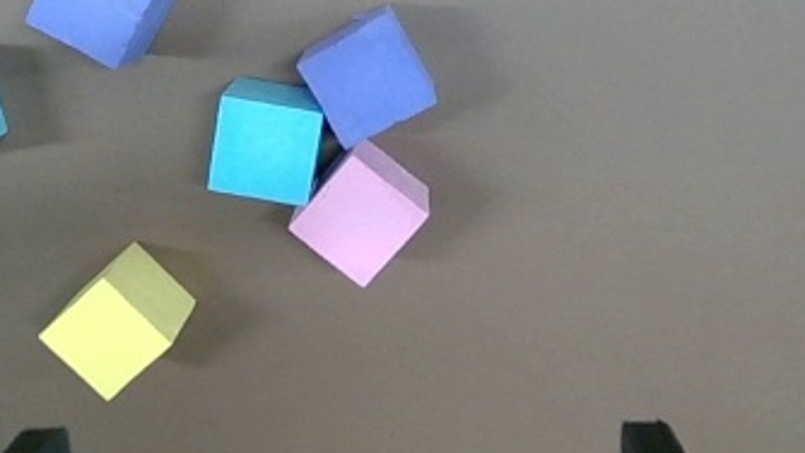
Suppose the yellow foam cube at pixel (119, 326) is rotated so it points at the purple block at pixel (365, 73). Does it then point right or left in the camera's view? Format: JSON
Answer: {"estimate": "right"}
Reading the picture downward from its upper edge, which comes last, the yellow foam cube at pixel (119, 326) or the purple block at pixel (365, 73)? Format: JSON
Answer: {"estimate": "the yellow foam cube"}
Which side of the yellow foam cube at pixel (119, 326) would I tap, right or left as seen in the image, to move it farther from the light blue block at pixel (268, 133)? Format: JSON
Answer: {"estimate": "right"}
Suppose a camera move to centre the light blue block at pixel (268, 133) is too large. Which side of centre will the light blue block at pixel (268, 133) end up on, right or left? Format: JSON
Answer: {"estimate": "right"}
